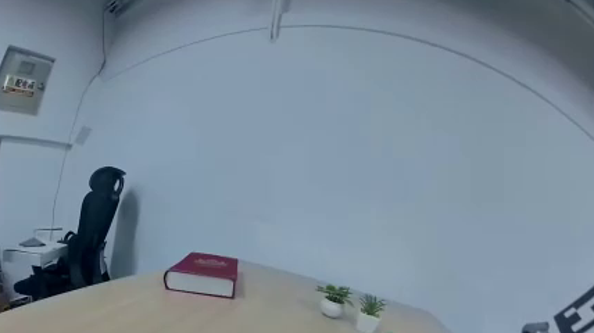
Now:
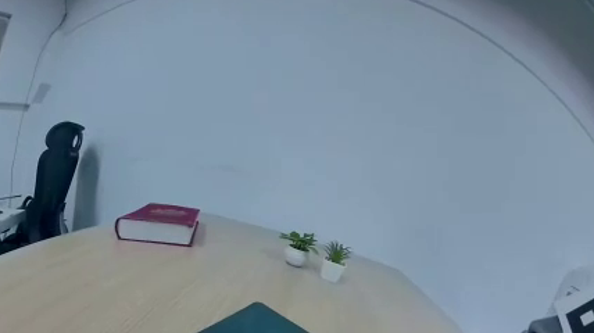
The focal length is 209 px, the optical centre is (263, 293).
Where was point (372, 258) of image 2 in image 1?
[402, 301]
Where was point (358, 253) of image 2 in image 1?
[390, 300]
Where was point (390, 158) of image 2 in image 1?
[415, 203]
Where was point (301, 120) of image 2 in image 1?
[329, 170]
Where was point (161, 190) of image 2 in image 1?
[198, 238]
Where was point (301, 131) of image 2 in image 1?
[329, 181]
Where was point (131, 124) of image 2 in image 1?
[169, 172]
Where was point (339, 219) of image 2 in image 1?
[368, 265]
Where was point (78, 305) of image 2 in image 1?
out of view
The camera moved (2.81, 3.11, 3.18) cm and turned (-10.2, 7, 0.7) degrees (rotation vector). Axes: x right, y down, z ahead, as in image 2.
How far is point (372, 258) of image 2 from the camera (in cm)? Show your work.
Same point in image 1: (402, 301)
Lens distortion: too large to triangulate
Estimated depth ~ 89.3 cm
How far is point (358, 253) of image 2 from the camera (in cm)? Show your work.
Same point in image 1: (390, 300)
Lens distortion: too large to triangulate
Estimated depth ~ 90.2 cm
